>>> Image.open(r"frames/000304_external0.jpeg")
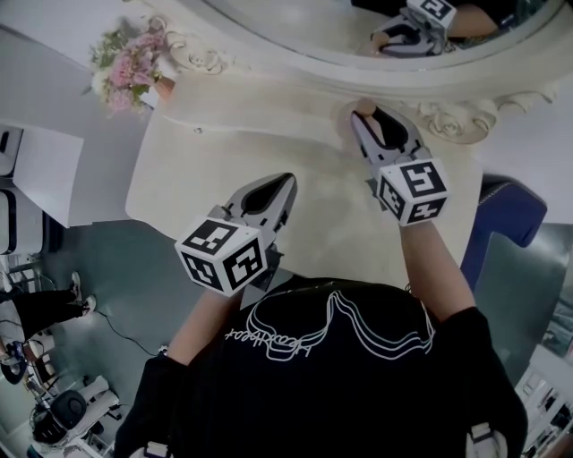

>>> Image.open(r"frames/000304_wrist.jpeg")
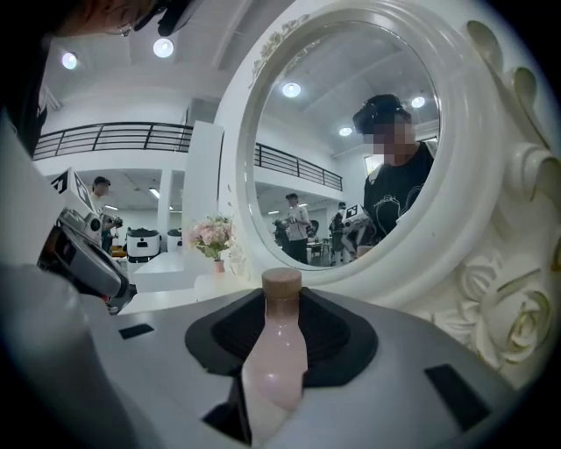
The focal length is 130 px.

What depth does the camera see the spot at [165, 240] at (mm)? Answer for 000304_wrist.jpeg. about 1978 mm
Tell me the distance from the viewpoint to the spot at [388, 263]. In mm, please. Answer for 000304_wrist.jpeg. about 79 mm
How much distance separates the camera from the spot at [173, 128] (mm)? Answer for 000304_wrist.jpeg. about 2296 mm
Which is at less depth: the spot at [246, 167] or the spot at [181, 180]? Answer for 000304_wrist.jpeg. the spot at [246, 167]
